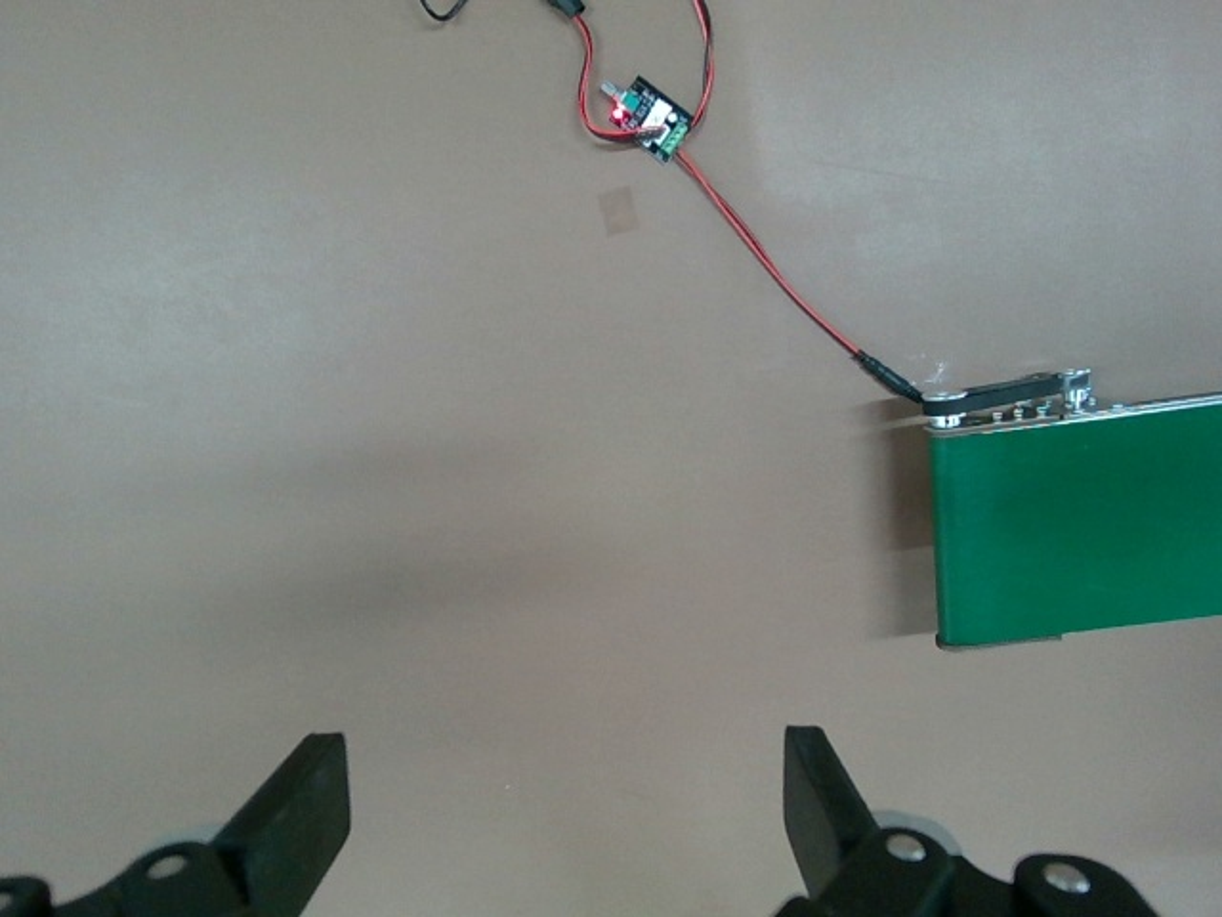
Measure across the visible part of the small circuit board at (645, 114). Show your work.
Actual span ≈ 6.4 cm
Edges: (606, 84), (680, 142)
Span in the image = √((680 - 606)² + (142 - 84)²) = 94 px
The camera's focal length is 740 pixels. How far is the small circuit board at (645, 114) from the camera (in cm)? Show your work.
Distance from the camera = focal length · actual span / span in the image = 740 · 6.4 / 94 = 50.4 cm
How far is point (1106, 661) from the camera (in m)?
0.58
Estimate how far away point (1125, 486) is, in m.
0.48
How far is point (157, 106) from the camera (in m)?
0.51
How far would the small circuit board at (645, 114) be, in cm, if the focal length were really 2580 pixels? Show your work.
Distance from the camera = focal length · actual span / span in the image = 2580 · 6.4 / 94 = 175.7 cm
